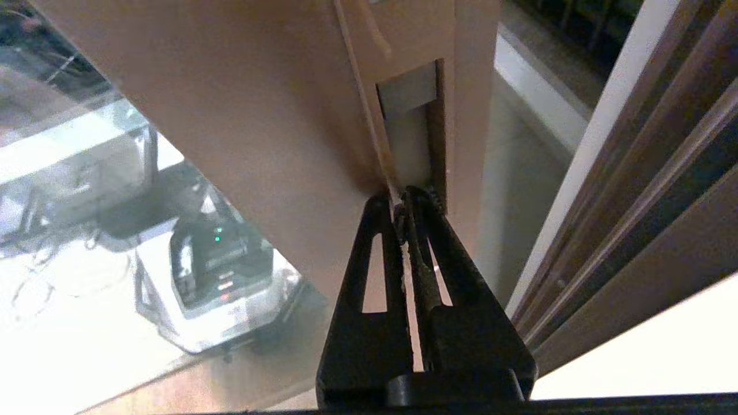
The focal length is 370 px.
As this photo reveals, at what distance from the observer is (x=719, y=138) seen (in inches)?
8.95

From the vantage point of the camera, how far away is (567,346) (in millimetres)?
537

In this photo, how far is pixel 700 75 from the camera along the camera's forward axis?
0.710 ft

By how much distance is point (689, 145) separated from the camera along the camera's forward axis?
243 mm

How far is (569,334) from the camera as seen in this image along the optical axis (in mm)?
512

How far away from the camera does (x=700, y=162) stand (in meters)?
0.244

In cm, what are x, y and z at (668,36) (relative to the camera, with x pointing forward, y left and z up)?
(22.2, -18.0, 10.5)

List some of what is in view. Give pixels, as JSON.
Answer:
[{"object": "brown sliding tracks", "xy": [639, 202]}]

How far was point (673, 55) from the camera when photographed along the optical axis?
0.224 metres

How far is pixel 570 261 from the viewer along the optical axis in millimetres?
429

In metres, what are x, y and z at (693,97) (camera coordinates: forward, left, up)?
(0.226, -0.198, 0.069)
